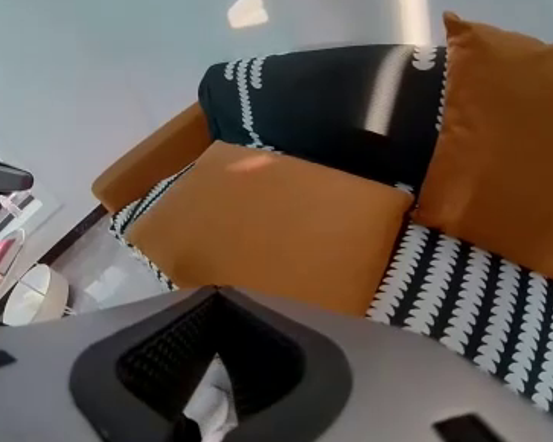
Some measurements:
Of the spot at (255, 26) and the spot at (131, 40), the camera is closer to the spot at (255, 26).
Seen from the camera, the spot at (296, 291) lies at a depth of 358 mm.
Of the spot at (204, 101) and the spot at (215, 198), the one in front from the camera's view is the spot at (215, 198).
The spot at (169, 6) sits 596 mm from the camera.
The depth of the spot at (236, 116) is 766 mm.
